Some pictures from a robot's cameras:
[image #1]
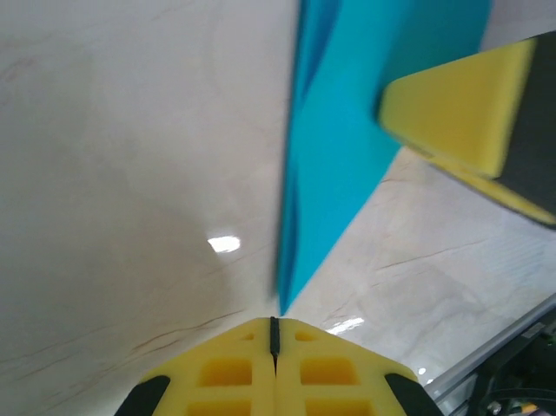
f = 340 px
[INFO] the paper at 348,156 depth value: 11 centimeters
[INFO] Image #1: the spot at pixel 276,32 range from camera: 9 centimeters
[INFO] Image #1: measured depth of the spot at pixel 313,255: 11 centimeters
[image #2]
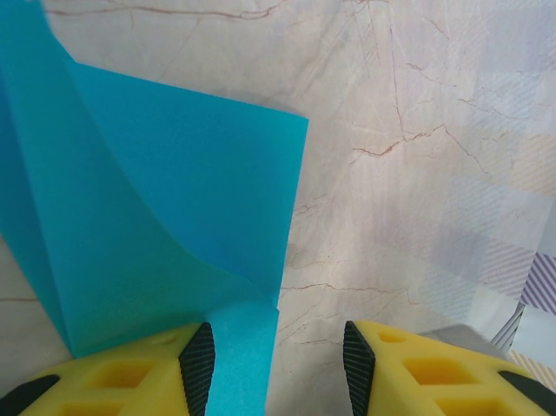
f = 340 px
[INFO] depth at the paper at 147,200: 7 centimeters
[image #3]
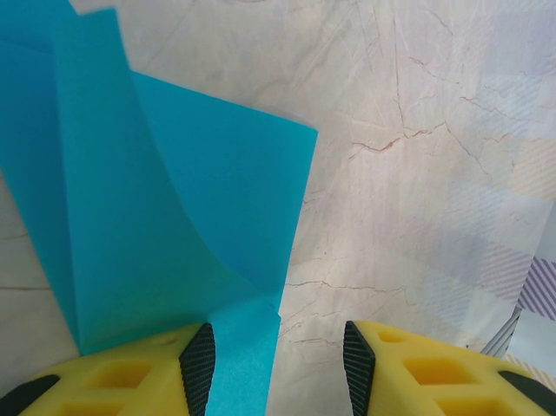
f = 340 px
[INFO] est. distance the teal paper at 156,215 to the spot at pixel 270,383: 8 centimeters
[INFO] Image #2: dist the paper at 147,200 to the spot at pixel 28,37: 3 centimeters
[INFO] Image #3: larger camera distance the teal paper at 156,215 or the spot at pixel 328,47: The spot at pixel 328,47
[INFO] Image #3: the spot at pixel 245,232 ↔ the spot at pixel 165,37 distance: 5 centimeters
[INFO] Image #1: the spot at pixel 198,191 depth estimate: 8 centimeters
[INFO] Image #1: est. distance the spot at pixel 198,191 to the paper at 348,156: 5 centimeters
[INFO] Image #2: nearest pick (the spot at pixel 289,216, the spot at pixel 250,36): The spot at pixel 250,36
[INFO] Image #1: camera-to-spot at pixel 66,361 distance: 8 centimeters
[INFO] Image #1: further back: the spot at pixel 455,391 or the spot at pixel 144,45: The spot at pixel 455,391
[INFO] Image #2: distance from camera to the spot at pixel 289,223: 10 centimeters
